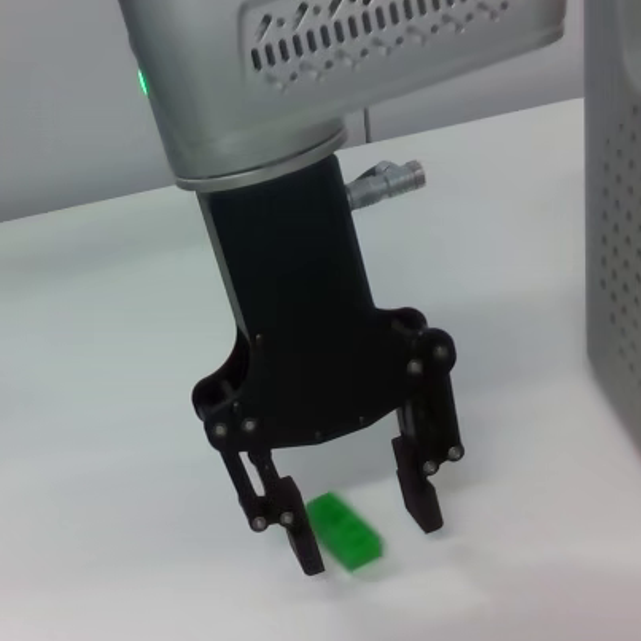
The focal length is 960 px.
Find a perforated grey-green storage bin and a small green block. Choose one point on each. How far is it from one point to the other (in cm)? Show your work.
Perforated grey-green storage bin: pixel (614, 54), depth: about 31.3 cm
Small green block: pixel (342, 532), depth: about 36.5 cm
Offset in the image plane: about 18.5 cm
Depth offset = 36.5 - 31.3 = 5.2 cm
Straight-line distance = sqrt(offset in the image plane^2 + depth offset^2) = sqrt(18.5^2 + 5.2^2) = 19.2 cm
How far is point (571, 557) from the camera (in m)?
0.346
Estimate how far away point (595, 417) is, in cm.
40.1
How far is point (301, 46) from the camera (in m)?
0.243
